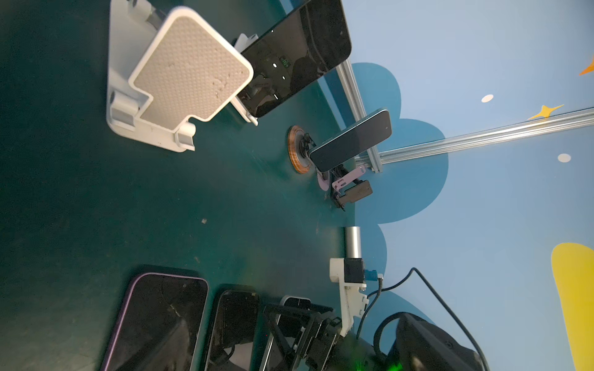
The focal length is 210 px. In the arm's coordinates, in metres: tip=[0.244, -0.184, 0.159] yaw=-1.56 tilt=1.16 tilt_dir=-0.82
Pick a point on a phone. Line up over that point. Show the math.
Phone: at (304, 47)
Going straight down, the gripper lands at: (134, 295)
Offset right in the image: about 0.082 m
Offset up in the image: about 0.232 m
Image right, in the arm's axes = (cos(yaw), sin(yaw)) = (cos(-1.56), sin(-1.56)) = (0.011, -1.000)
Image up, in the arm's axes = (-sin(yaw), cos(yaw)) = (1.000, 0.011)
Move = offset right * image right + offset up * image up = 0.082 * (0.011, -1.000) + 0.232 * (1.000, 0.011) = (0.233, -0.079) m
Goal = tip + move = (0.244, -0.184) + (0.233, -0.079) = (0.477, -0.263) m
Length of the move = sqrt(0.233^2 + (-0.079)^2) = 0.246 m
Lined up already (within 0.02 m)? 0.246 >= 0.02, so no
